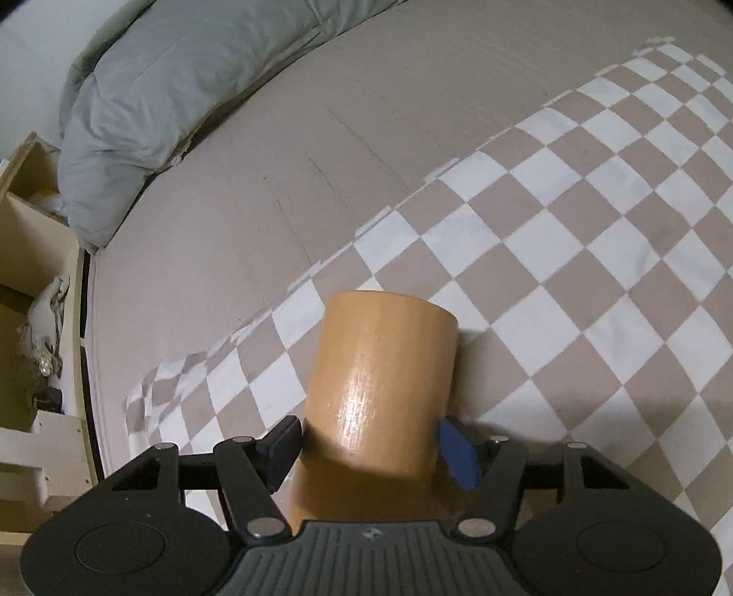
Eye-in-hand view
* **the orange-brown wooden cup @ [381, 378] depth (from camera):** 144 millimeters
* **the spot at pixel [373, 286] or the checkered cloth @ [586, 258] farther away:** The spot at pixel [373, 286]
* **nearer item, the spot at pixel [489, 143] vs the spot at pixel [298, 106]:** The spot at pixel [489, 143]
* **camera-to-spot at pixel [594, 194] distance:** 198 millimeters
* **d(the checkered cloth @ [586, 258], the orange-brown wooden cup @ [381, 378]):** 147 millimeters
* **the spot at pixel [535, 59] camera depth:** 367 millimeters
